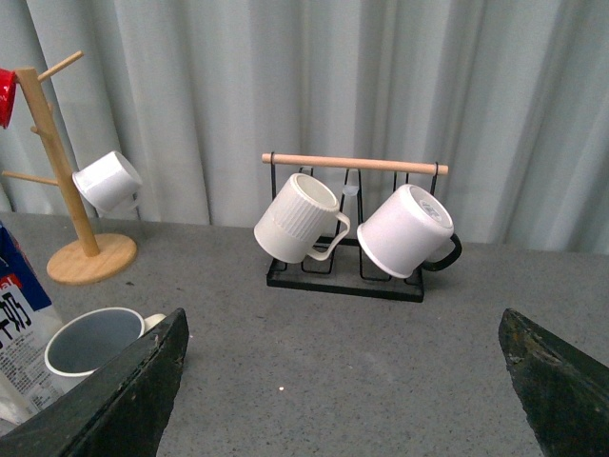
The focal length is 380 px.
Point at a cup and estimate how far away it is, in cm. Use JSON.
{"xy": [290, 226], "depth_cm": 48.3}
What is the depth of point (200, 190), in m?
0.681
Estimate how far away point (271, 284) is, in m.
0.561
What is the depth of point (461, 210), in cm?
67.3
